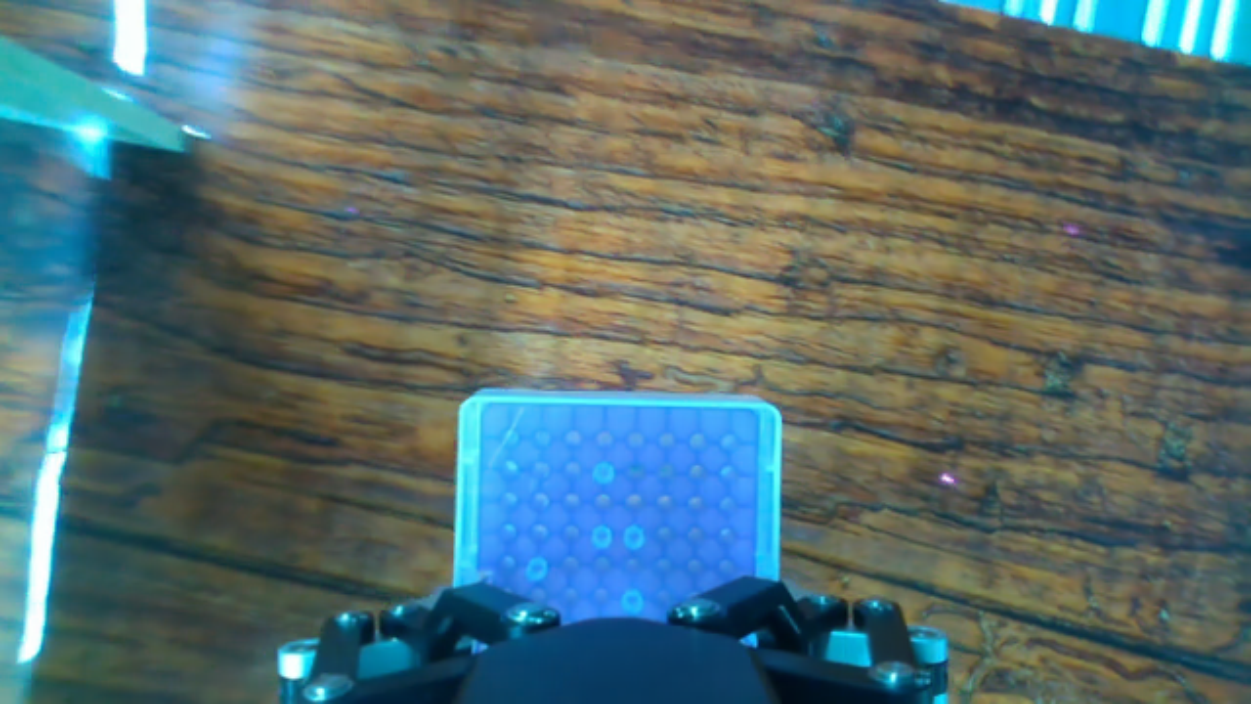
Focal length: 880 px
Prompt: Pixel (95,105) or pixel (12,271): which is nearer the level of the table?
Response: pixel (12,271)

